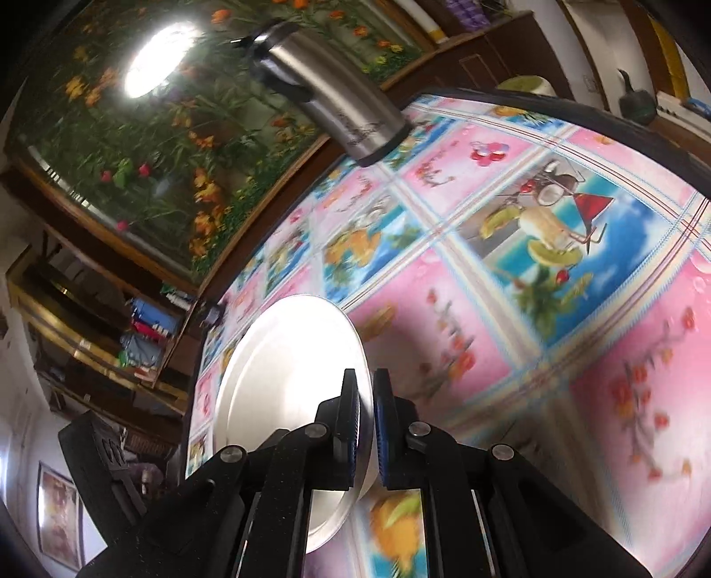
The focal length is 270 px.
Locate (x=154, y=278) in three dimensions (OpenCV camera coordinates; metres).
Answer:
(-1.352, -0.177, 1.393)

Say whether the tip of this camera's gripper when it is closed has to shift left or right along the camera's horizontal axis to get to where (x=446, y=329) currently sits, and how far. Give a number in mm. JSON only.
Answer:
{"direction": "right", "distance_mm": 54}

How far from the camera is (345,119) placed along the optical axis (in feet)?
1.13

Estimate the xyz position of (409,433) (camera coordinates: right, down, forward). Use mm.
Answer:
(14, 40, 78)

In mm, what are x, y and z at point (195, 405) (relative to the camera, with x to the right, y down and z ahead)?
(-360, 214, 482)

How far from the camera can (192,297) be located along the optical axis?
4.605ft

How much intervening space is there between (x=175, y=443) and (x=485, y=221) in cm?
426.0

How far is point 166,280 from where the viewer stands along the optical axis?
1.29 m

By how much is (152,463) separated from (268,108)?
4614mm

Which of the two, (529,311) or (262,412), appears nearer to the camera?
(529,311)

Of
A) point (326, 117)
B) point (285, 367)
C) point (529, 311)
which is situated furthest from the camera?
point (326, 117)

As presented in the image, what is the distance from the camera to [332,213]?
0.41m

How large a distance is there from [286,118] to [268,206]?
43.9 cm

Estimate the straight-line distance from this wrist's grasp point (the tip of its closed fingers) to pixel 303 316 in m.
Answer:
0.07

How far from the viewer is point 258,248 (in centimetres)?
62.9

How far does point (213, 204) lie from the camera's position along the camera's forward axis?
1.15m

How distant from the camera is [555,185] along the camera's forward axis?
6.11 inches

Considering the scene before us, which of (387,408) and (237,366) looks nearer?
(387,408)

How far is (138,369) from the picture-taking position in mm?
1544

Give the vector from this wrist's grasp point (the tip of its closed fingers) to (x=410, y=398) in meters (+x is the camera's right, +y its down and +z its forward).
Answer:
(0.030, 0.023, 0.038)

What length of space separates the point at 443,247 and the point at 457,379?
0.358ft

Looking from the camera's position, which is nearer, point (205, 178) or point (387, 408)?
point (387, 408)

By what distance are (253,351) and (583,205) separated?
0.863ft

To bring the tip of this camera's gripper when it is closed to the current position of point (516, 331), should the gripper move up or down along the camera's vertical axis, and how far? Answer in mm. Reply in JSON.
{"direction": "up", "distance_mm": 22}

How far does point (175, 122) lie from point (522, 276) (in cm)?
143.0

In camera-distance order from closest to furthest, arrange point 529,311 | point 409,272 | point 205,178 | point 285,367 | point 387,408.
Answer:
point 387,408, point 529,311, point 285,367, point 409,272, point 205,178

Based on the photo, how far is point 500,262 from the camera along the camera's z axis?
6.56 inches
